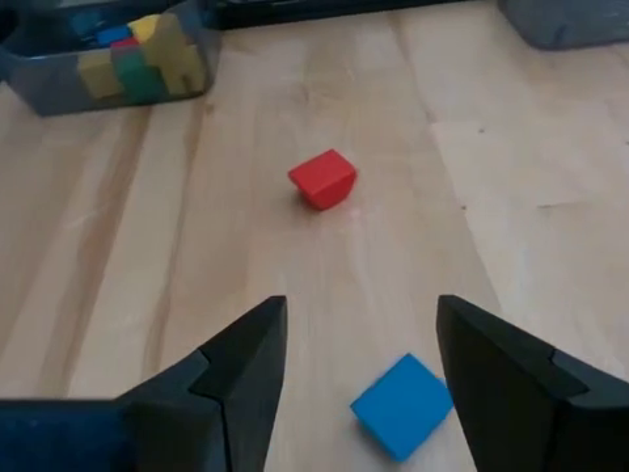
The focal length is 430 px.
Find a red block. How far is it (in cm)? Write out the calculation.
Location: (324, 176)
Endpoints: (312, 159), (342, 200)
Size in pixels = √((342 - 312)² + (200 - 159)²) = 51 px
Physical size ≈ 3.5 cm
Distance = focal length × physical size / size in pixels = 430 × 3.5 / 51 = 29.5 cm
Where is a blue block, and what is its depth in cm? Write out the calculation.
Location: (402, 407)
Endpoints: (374, 435), (436, 377)
Size in pixels = √((436 - 374)² + (435 - 377)²) = 85 px
Physical size ≈ 3.7 cm
Distance = focal length × physical size / size in pixels = 430 × 3.7 / 85 = 18.7 cm
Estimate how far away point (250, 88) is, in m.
0.396
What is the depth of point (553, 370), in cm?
6.6
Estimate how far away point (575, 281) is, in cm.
23.7
